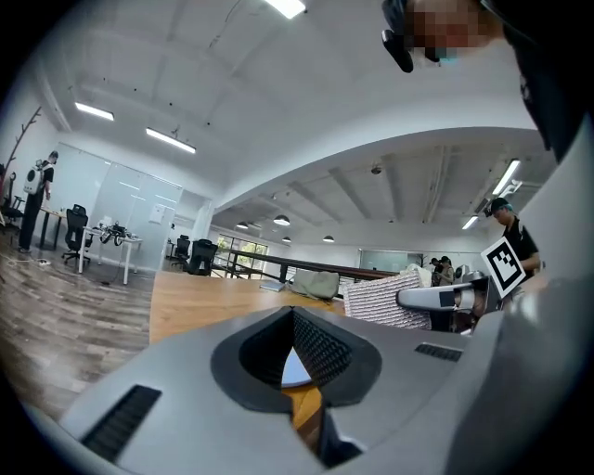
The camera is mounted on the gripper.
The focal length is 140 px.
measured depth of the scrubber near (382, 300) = 18cm
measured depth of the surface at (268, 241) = 610cm
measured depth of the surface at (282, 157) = 202cm
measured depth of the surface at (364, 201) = 443cm
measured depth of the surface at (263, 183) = 219cm
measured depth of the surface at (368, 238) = 531cm
